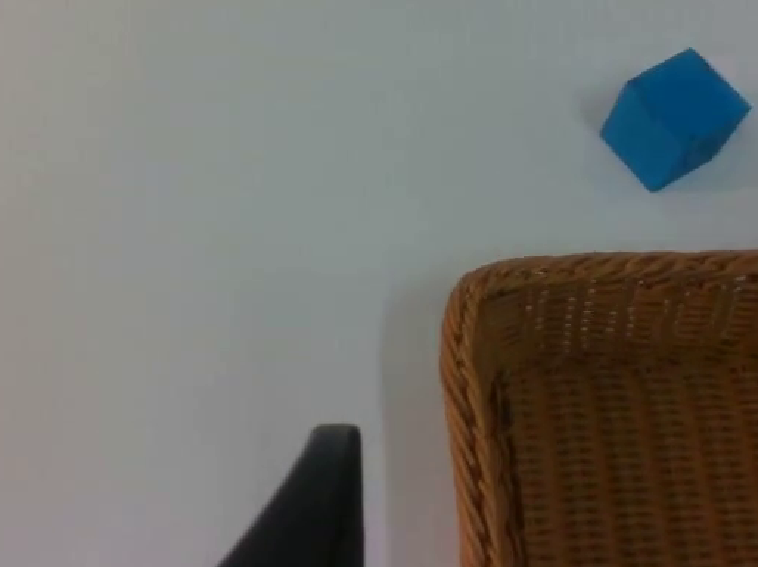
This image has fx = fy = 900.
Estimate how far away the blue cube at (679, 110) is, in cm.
47.1
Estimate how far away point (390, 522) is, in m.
0.404
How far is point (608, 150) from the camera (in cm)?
52.4
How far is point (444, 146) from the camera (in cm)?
51.5
